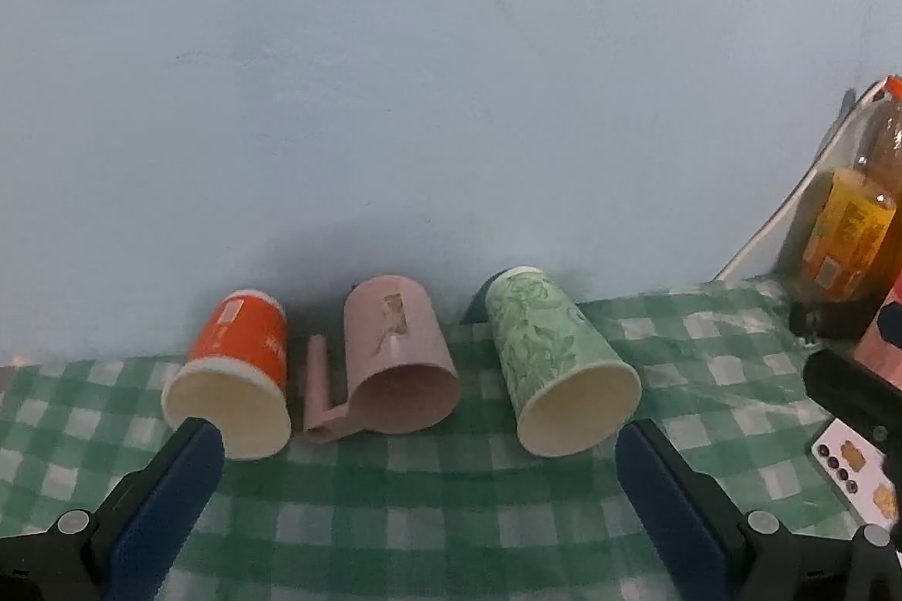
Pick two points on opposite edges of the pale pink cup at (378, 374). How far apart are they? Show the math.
Physical span ≈ 11.2 cm
Edges: (368, 281), (385, 433)
Span in pixels = √((385 − 368)² + (433 − 281)²) = 153 px
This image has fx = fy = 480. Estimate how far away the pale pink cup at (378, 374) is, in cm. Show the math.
Depth = focal length × physical span / span in pixels = 480 × 11.2 / 153 = 35.1 cm
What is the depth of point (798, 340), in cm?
36.8
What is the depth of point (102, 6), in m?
0.212
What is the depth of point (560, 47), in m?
0.278
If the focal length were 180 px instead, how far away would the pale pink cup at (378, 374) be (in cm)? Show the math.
Depth = focal length × physical span / span in pixels = 180 × 11.2 / 153 = 13.2 cm
